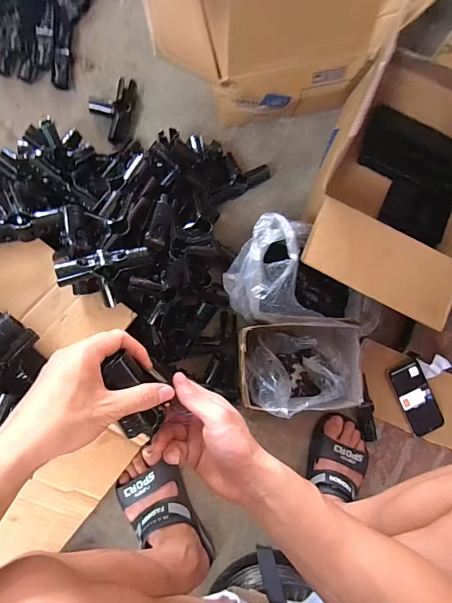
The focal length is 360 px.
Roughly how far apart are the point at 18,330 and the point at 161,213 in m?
0.269

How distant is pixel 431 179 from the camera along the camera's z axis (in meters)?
0.778

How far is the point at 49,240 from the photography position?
590 mm

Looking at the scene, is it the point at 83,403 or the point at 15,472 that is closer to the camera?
the point at 15,472

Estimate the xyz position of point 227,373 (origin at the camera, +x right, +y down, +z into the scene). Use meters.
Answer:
(0.003, 0.135, 0.675)

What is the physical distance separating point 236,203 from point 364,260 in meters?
0.289

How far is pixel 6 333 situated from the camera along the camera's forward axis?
0.485 m

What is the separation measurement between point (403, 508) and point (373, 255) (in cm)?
37.5

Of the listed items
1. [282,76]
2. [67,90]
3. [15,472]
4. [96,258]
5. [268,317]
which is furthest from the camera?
[67,90]

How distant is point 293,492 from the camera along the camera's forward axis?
1.099ft

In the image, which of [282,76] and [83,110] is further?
[83,110]

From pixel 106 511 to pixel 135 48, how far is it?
0.943 meters

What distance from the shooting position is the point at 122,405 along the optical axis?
0.318m

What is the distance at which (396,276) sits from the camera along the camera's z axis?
60.4 cm

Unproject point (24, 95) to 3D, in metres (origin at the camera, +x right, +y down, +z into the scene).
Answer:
(-0.408, -0.417, 0.761)

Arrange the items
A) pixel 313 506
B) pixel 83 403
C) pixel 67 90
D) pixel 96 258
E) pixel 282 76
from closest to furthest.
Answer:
pixel 83 403 < pixel 313 506 < pixel 96 258 < pixel 282 76 < pixel 67 90

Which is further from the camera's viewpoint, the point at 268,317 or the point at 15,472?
the point at 268,317

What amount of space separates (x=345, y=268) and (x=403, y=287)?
0.104 meters

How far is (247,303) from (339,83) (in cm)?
47.7

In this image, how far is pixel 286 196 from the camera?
0.763 meters

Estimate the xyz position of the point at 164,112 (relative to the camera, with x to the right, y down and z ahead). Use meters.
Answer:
(-0.129, -0.399, 0.787)

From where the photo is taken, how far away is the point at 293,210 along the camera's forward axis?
2.490 feet

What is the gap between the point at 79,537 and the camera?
24.54 inches
